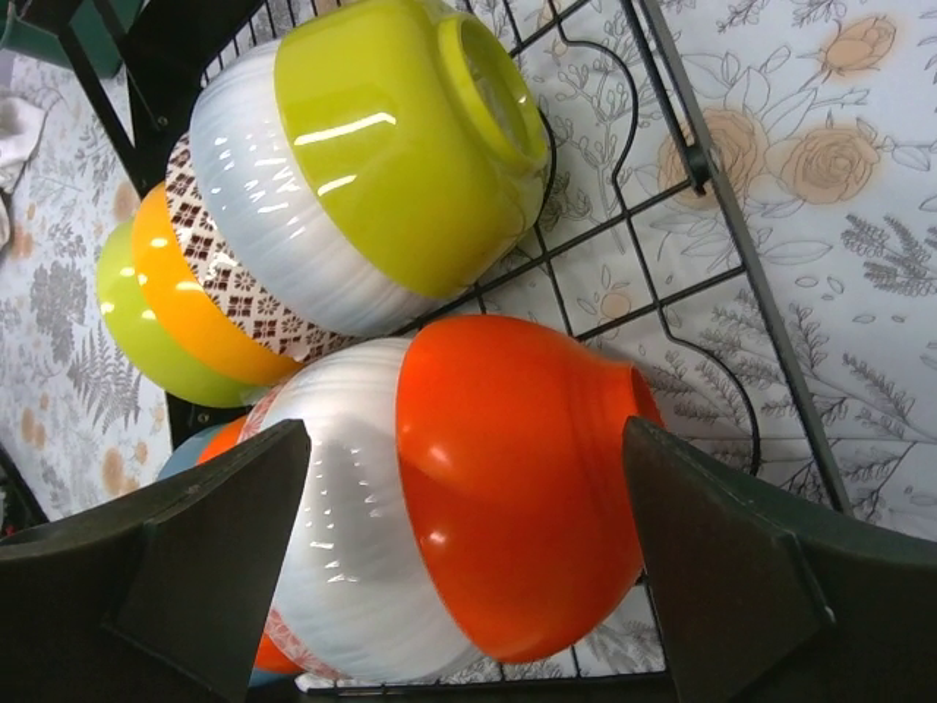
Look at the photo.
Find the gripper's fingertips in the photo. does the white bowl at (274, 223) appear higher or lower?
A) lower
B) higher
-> B
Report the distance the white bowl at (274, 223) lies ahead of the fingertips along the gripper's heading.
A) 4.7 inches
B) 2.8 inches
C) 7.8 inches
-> B
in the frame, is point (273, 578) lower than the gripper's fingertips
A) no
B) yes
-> B
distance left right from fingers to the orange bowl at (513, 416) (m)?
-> 0.013 metres to the right
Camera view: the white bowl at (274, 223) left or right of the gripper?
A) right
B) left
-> B
